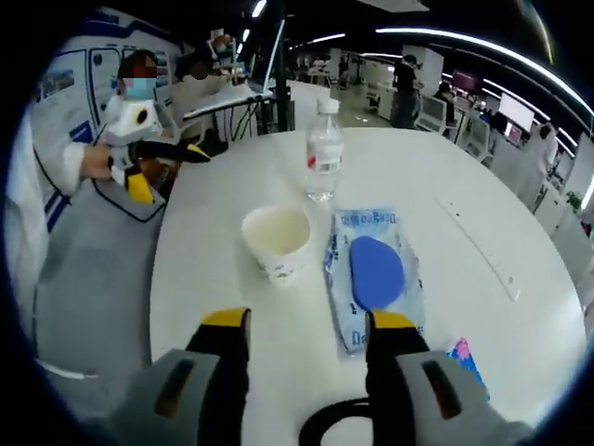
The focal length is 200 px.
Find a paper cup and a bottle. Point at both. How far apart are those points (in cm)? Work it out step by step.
Paper cup: pixel (277, 241), depth ≈ 22.8 cm
Bottle: pixel (324, 151), depth ≈ 27.4 cm
Offset across the image ≈ 14.2 cm
Depth offset = 27.4 - 22.8 = 4.6 cm
Total distance = √(offset across the image² + depth offset²) = √(14.2² + 4.6²) = 14.9 cm
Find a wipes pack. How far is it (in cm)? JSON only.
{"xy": [376, 275], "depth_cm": 23.3}
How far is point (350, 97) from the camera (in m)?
4.141
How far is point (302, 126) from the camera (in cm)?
188.3
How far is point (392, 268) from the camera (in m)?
0.238
